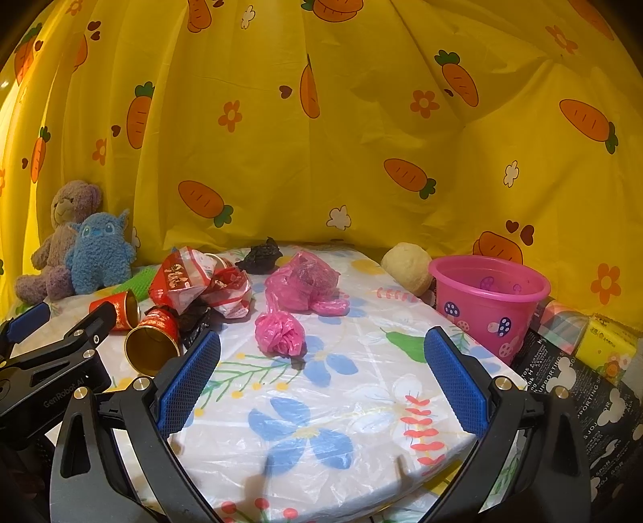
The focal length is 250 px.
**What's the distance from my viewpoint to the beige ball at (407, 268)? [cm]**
57.4 cm

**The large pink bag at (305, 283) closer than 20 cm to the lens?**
No

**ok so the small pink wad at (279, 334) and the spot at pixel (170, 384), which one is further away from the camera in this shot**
The small pink wad at (279, 334)

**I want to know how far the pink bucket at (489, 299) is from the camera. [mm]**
291 mm

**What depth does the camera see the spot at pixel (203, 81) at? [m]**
0.459 m

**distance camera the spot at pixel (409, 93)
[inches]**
20.3 in

